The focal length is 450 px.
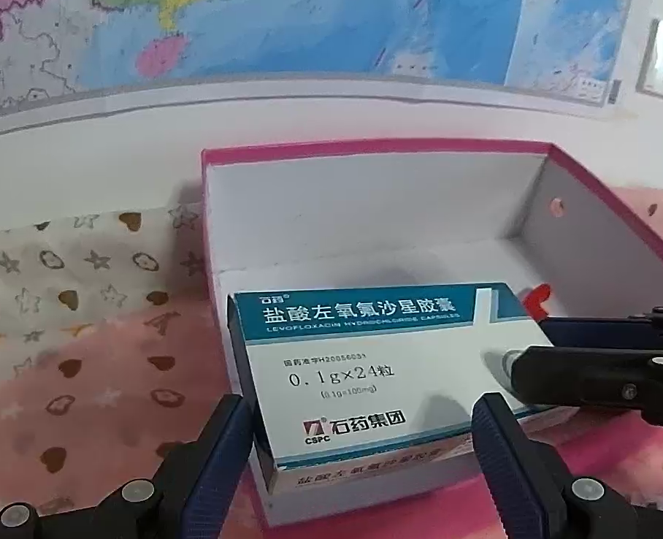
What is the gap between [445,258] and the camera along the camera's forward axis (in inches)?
15.06

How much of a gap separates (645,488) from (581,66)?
0.362 m

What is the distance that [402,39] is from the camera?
0.303 metres

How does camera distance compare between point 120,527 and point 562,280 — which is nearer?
point 120,527

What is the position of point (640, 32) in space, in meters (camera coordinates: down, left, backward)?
(-0.244, -0.303, -0.326)

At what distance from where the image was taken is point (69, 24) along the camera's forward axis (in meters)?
0.237

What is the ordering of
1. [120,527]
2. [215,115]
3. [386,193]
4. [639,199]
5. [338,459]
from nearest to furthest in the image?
[120,527] → [338,459] → [215,115] → [386,193] → [639,199]

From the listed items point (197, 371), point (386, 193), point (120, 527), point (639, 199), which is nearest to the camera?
point (120, 527)

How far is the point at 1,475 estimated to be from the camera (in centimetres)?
20.1

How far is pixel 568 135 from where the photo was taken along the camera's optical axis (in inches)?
15.39

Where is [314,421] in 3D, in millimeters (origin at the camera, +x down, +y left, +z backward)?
(39, 5, -112)

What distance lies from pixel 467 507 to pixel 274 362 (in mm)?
101

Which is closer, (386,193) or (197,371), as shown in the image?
(197,371)

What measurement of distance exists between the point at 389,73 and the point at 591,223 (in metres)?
0.201

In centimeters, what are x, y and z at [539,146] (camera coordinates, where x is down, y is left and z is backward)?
(-10.7, -17.6, -34.7)

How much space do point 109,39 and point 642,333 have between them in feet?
1.147

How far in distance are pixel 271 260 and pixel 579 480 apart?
304 mm

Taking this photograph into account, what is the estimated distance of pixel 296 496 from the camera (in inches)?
4.45

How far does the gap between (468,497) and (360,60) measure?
0.292 meters

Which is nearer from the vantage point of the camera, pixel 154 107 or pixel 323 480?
pixel 323 480

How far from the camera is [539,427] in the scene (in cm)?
14.0

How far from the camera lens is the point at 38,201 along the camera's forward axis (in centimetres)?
30.8

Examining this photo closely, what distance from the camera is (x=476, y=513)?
6.57 inches
